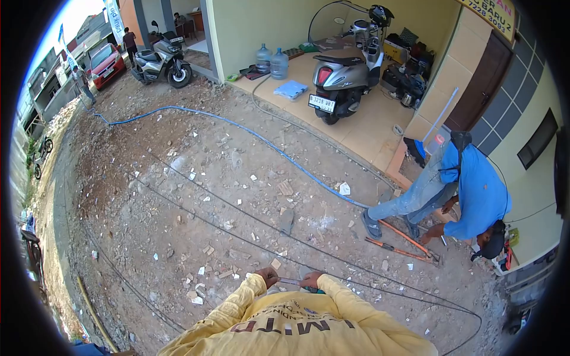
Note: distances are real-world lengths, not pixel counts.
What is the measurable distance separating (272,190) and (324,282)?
1.127 m

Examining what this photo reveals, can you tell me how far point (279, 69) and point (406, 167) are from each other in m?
2.037

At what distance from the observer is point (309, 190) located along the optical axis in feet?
5.167

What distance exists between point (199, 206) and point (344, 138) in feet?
5.207

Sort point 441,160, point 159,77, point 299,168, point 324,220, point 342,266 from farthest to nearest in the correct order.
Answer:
1. point 159,77
2. point 299,168
3. point 324,220
4. point 342,266
5. point 441,160

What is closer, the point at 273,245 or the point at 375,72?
the point at 273,245

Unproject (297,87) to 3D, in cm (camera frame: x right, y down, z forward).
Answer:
(9.9, -110.5, 216.8)

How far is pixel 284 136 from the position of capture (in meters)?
1.882

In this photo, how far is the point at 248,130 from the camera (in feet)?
6.417

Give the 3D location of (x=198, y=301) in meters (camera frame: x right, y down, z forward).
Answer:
(-0.709, 1.005, 1.026)

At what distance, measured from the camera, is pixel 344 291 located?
1.496 feet

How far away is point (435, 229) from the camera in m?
1.012

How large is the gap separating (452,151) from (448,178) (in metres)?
0.151

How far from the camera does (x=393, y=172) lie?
1.627 m

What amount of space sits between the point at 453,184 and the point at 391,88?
196.2 centimetres

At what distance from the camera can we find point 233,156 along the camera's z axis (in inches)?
70.07

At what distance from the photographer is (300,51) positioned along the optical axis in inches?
112.37

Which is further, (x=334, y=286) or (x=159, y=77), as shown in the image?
(x=159, y=77)

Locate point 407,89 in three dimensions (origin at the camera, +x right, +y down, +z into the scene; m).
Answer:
(1.712, -1.216, 2.040)

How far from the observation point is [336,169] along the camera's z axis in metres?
1.689

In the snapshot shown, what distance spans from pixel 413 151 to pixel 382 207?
3.385ft

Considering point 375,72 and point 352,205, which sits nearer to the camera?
point 352,205

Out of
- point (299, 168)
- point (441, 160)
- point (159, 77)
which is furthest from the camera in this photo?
point (159, 77)
